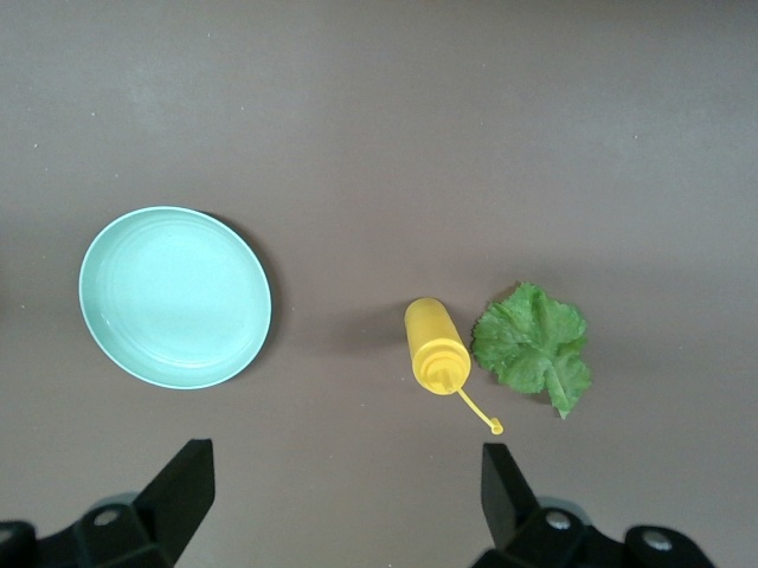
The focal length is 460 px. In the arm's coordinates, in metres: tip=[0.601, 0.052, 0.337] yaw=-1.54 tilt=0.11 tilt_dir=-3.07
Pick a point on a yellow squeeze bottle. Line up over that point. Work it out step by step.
Yellow squeeze bottle: pixel (434, 343)
Spot straight below the gripper: (366, 272)
Offset right in the picture ≈ 0.056 m
Offset up in the picture ≈ -0.034 m
Picture right, in the arm's axes = (cos(yaw), sin(yaw)) = (cos(-1.54), sin(-1.54)) = (0.031, -1.000)
Picture up, in the arm's axes = (-sin(yaw), cos(yaw)) = (1.000, 0.031)
Move = offset right × picture right + offset up × picture up = 0.056 × (0.031, -1.000) + (-0.034) × (1.000, 0.031) = (-0.032, -0.057) m
Goal = tip + move = (0.601, 0.052) + (-0.032, -0.057) = (0.569, -0.005) m
Distance to move = √((-0.032)² + (-0.057)²) = 0.065 m
Lined up before moving (within 0.02 m)? 0.065 ≥ 0.02, so no
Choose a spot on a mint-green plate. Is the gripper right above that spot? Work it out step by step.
Mint-green plate: pixel (174, 296)
Spot straight below the gripper: (366, 272)
Offset right in the picture ≈ -0.207 m
Offset up in the picture ≈ -0.023 m
Picture right, in the arm's axes = (cos(yaw), sin(yaw)) = (cos(-1.54), sin(-1.54)) = (0.031, -1.000)
Picture up, in the arm's axes = (-sin(yaw), cos(yaw)) = (1.000, 0.031)
Move = offset right × picture right + offset up × picture up = -0.207 × (0.031, -1.000) + (-0.023) × (1.000, 0.031) = (-0.029, 0.206) m
Goal = tip + move = (0.601, 0.052) + (-0.029, 0.206) = (0.572, 0.258) m
Distance to move = √((-0.029)² + 0.206²) = 0.208 m
Lined up (within 0.02 m)? 0.208 ≥ 0.02, so no
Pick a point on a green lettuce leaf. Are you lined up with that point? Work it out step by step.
Green lettuce leaf: pixel (535, 343)
Spot straight below the gripper: (366, 272)
Offset right in the picture ≈ 0.186 m
Offset up in the picture ≈ -0.081 m
Picture right, in the arm's axes = (cos(yaw), sin(yaw)) = (cos(-1.54), sin(-1.54)) = (0.031, -1.000)
Picture up, in the arm's axes = (-sin(yaw), cos(yaw)) = (1.000, 0.031)
Move = offset right × picture right + offset up × picture up = 0.186 × (0.031, -1.000) + (-0.081) × (1.000, 0.031) = (-0.075, -0.189) m
Goal = tip + move = (0.601, 0.052) + (-0.075, -0.189) = (0.526, -0.137) m
Distance to move = √((-0.075)² + (-0.189)²) = 0.203 m
Lined up (within 0.02 m)? 0.203 ≥ 0.02, so no
